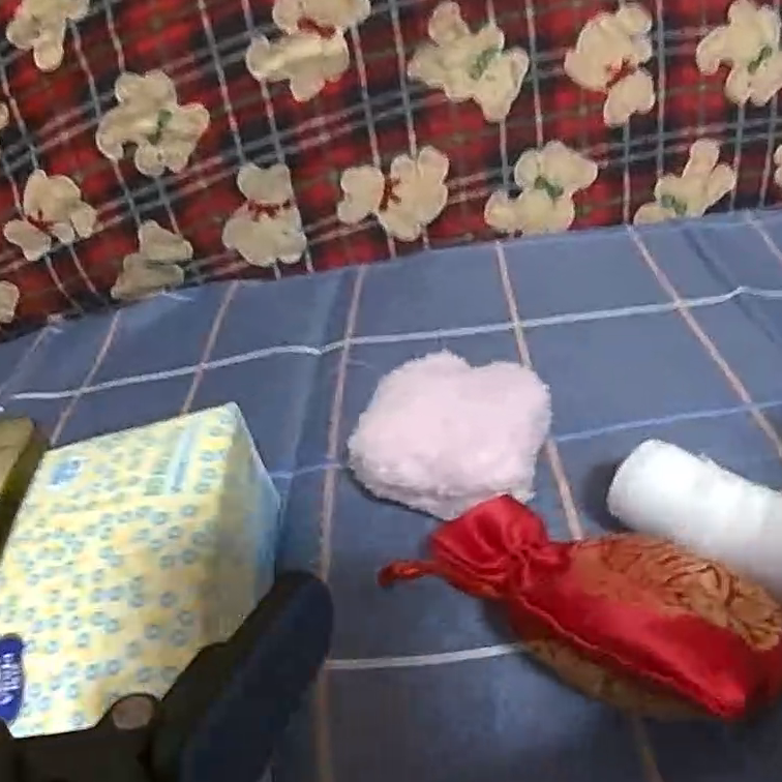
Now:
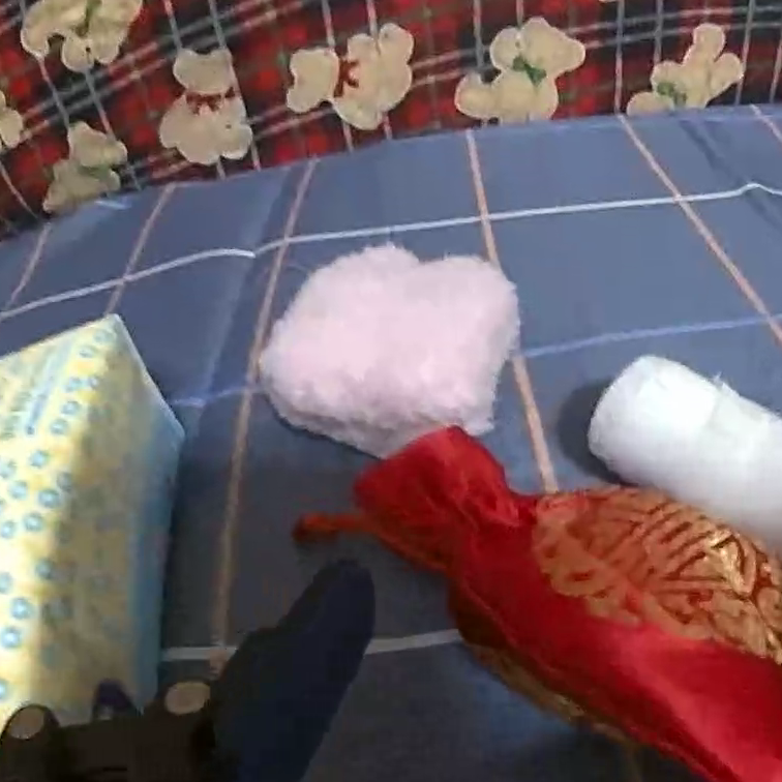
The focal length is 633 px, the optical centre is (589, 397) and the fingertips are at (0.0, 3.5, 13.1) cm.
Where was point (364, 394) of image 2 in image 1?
[437, 471]
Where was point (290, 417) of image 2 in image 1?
[375, 488]
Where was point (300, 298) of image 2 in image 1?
[378, 395]
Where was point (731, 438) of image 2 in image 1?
[714, 499]
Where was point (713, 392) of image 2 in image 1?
[699, 466]
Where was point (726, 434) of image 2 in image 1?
[710, 497]
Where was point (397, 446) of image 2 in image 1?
[462, 510]
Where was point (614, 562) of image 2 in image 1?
[626, 575]
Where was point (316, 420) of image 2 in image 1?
[397, 490]
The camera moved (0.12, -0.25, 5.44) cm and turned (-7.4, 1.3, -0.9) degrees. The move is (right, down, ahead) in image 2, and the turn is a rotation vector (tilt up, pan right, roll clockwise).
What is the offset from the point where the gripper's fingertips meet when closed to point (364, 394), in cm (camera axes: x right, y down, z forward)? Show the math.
Same point in image 1: (437, 471)
Lens distortion: too large to triangulate
Estimated depth ≈ 15.6 cm
Right of the camera ≈ -5.8 cm
Down from the camera ≈ -0.1 cm
From the fingertips = (right, down, depth) − fingertips = (-5.8, -0.1, 15.6) − (0.0, 3.5, 13.1) = (-5.8, -3.6, 2.5) cm
Is that point where the fingertips would close? no
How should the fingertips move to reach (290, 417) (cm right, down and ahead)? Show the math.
Same point in image 1: (375, 488)
Lens distortion: too large to triangulate
Estimated depth ≈ 16.4 cm
Right of the camera ≈ -8.4 cm
Down from the camera ≈ 0.6 cm
From the fingertips = (right, down, depth) − fingertips = (-8.4, 0.6, 16.4) − (0.0, 3.5, 13.1) = (-8.4, -2.9, 3.3) cm
Is that point where the fingertips would close? no
